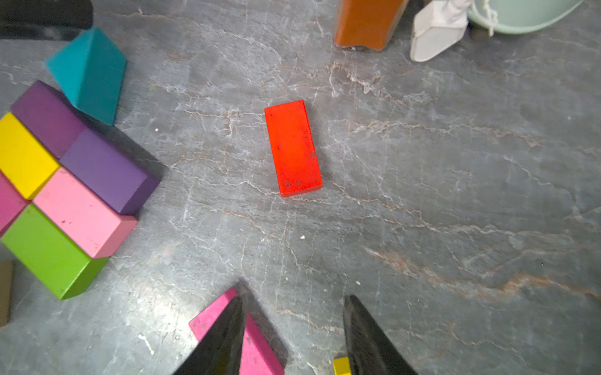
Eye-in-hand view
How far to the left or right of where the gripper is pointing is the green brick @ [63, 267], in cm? Roughly 15.0 centimetres to the left.
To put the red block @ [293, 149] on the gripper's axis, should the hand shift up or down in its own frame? It's up.
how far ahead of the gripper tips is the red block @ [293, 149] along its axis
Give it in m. 0.078 metres in the pointing direction.
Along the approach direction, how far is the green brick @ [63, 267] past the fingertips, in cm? 3.6 centimetres from the fingertips.
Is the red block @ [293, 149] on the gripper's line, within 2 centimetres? Nope.
